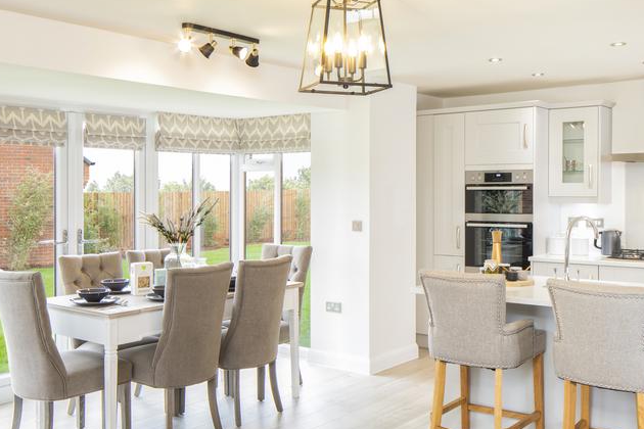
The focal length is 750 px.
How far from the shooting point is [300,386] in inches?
212

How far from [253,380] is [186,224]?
5.71 feet

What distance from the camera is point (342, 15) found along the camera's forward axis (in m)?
2.97

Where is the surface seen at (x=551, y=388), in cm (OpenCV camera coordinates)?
(124, 94, 400)

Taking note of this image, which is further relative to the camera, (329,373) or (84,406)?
(329,373)

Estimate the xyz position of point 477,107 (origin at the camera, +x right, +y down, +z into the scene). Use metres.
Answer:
(1.37, -0.93, 6.65)

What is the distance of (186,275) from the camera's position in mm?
4035

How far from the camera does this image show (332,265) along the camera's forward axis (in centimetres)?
627

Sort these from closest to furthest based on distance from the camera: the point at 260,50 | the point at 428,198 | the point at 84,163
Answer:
1. the point at 260,50
2. the point at 84,163
3. the point at 428,198

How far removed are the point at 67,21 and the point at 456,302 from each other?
8.43 feet

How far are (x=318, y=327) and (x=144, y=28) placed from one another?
3.09 m

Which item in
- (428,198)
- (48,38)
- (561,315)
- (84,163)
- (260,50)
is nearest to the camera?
(561,315)

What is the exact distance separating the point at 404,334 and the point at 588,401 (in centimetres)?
274

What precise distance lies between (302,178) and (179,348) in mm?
3108

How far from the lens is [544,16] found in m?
4.14

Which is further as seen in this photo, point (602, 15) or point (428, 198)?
point (428, 198)

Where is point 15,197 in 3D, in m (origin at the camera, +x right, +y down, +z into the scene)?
(-2.23, -0.12, 5.43)

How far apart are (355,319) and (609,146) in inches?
103

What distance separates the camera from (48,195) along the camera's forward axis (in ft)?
18.5

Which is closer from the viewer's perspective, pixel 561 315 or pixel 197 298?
pixel 561 315

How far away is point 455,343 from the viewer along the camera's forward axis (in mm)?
3737

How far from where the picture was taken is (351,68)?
295 centimetres

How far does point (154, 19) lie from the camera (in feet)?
13.4
